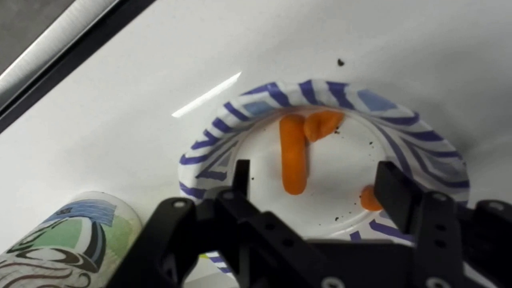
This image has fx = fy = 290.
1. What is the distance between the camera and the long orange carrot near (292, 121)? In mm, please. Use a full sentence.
Judging by eye, the long orange carrot near (292, 121) is 165 mm from the camera.
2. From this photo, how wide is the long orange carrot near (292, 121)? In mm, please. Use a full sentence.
Width-wise, the long orange carrot near (292, 121) comes in at 14 mm.
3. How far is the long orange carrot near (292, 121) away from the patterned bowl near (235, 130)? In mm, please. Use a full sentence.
The direct distance between the long orange carrot near (292, 121) and the patterned bowl near (235, 130) works out to 36 mm.
